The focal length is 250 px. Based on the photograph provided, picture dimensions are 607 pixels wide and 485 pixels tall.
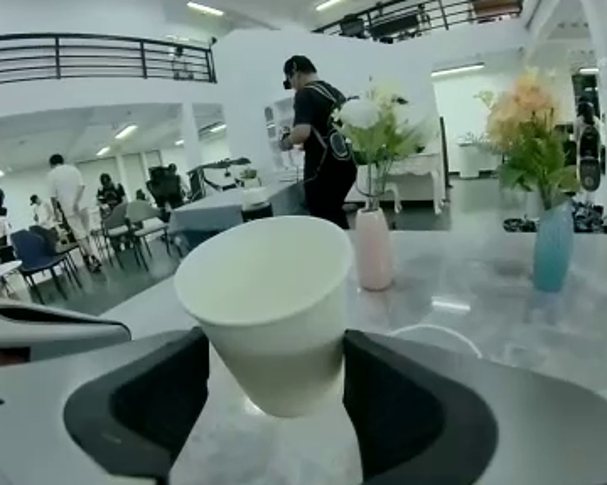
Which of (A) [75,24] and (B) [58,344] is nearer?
(B) [58,344]

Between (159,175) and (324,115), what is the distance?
2999 mm

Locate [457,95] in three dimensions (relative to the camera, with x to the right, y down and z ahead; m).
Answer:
(2.982, -2.662, 3.984)

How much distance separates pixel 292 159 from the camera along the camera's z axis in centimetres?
398.4

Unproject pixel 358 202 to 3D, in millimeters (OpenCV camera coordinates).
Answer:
(781, -549, 3556)

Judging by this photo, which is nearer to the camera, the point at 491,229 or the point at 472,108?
the point at 491,229

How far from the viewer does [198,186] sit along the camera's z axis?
146.58 inches

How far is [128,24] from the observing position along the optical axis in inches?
108.91

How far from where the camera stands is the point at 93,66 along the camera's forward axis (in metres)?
2.505

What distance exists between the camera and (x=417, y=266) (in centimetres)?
45.4

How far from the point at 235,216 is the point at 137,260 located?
7.561 feet

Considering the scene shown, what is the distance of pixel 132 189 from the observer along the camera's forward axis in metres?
4.536

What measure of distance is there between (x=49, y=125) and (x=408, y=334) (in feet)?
16.286

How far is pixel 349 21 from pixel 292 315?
19.544 ft

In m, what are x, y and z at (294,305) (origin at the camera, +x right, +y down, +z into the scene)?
(-0.002, 0.018, 0.070)

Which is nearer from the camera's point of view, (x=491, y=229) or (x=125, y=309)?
(x=125, y=309)

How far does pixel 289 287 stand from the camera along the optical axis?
0.255 feet

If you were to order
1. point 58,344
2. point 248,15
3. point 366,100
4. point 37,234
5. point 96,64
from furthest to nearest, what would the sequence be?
point 248,15, point 96,64, point 37,234, point 366,100, point 58,344

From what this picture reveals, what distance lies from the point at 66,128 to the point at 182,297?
5.175 metres

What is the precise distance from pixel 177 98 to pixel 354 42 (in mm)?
3108

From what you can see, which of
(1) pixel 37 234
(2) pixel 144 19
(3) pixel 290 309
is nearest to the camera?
(3) pixel 290 309

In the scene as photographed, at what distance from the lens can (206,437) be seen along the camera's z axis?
20.1 centimetres

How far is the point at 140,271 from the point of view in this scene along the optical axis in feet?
8.786
